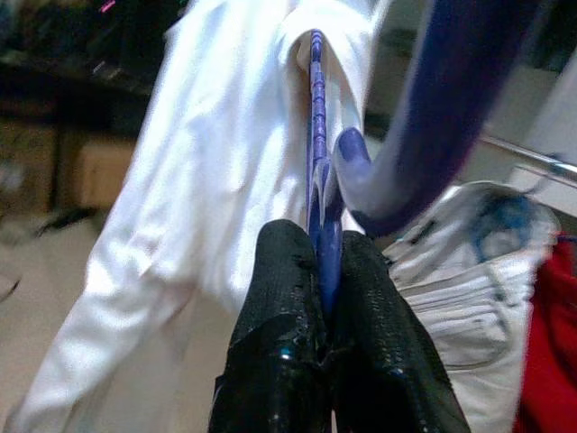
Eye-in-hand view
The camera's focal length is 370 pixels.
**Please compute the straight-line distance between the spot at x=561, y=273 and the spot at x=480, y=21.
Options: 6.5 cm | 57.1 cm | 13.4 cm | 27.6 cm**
57.1 cm

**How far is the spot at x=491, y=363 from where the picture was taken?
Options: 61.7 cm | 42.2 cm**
42.2 cm

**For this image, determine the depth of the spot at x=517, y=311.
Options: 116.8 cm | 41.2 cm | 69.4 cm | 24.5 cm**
41.2 cm

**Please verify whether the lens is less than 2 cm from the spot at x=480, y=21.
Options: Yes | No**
No

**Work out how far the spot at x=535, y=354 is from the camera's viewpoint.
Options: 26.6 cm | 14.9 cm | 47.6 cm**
47.6 cm

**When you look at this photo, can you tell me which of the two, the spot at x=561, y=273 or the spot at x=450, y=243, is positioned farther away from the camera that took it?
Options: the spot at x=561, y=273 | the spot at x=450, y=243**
the spot at x=450, y=243

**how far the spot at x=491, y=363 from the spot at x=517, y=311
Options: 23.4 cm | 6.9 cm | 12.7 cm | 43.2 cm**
6.9 cm

